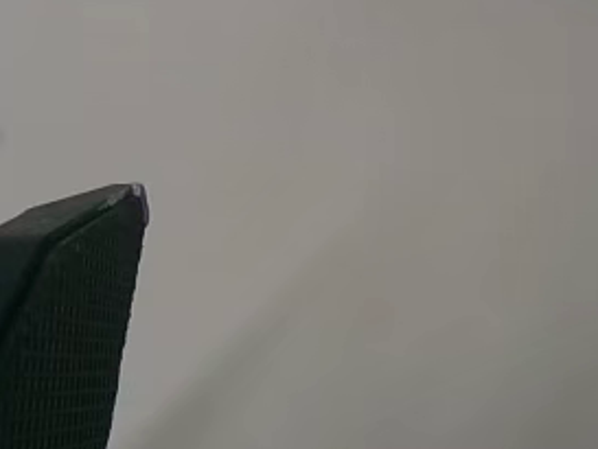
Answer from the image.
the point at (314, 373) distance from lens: 168 millimeters
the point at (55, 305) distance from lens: 78 millimeters
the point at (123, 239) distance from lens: 99 millimeters
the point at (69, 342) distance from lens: 81 millimeters
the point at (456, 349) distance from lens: 166 millimeters
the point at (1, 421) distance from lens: 68 millimeters
